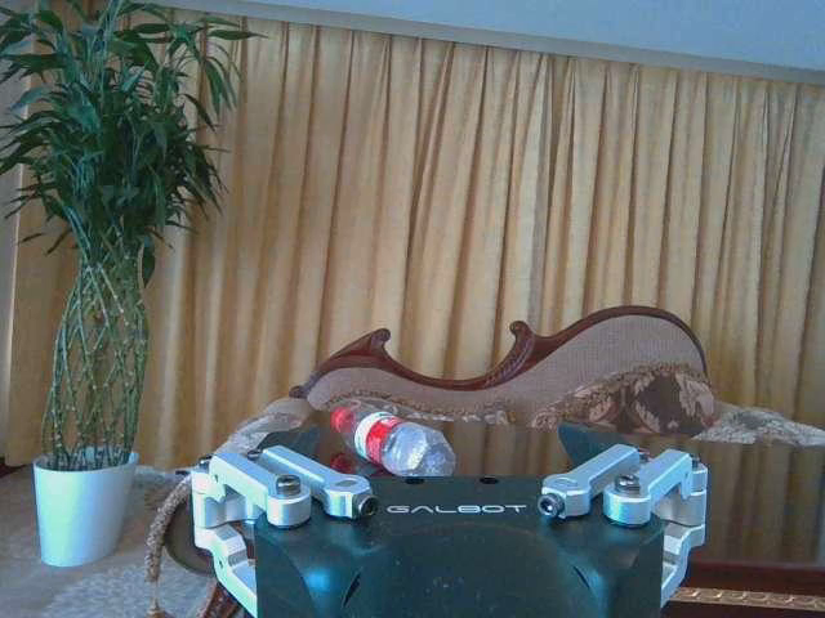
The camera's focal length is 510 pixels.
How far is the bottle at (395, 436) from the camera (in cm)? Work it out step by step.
Physical span ≈ 5.7 cm
Edge pixels: (379, 463), (405, 420)
Span in pixels = sqrt((405 - 379)^2 + (463 - 420)^2) = 50 px
Distance = focal length * physical span / span in pixels = 510 * 5.7 / 50 = 58.1 cm
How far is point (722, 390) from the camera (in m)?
2.658
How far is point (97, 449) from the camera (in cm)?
192.4
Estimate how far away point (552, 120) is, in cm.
260.3
